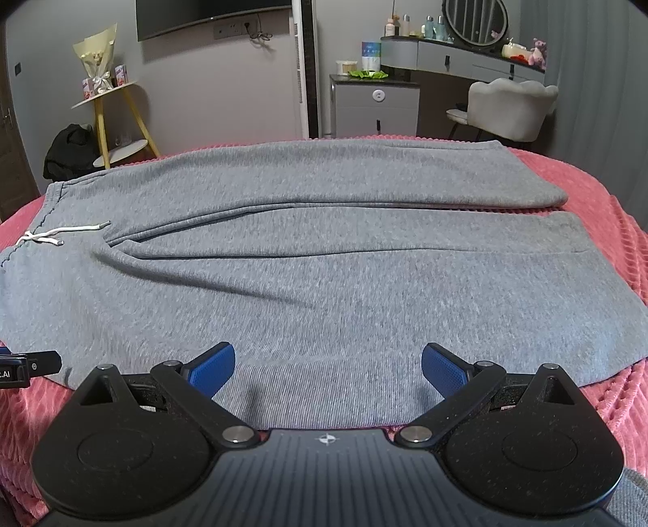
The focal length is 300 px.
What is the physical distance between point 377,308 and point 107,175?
1.738 ft

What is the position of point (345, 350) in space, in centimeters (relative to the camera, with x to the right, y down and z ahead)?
(1.4, 5.6, 21.0)

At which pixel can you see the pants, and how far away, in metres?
[324,283], 0.253 metres

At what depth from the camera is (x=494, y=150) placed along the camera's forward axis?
483mm

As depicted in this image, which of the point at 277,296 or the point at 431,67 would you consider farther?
the point at 431,67

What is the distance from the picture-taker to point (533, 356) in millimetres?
187

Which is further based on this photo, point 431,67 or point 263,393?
point 431,67

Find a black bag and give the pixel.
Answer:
[70,152]

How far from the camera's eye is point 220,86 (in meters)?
1.50

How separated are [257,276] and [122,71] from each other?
172.1cm

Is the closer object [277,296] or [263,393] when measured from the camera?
[263,393]

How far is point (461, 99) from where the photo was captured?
4.152 ft

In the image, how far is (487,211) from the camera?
346 millimetres

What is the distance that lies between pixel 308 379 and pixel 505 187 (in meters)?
0.39

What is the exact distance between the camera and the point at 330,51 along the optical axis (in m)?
1.34

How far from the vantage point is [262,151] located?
0.45 meters

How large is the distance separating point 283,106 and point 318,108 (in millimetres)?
348

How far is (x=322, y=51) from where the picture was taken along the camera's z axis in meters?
1.34

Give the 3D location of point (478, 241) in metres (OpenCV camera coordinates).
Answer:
(0.164, -0.033, 0.297)
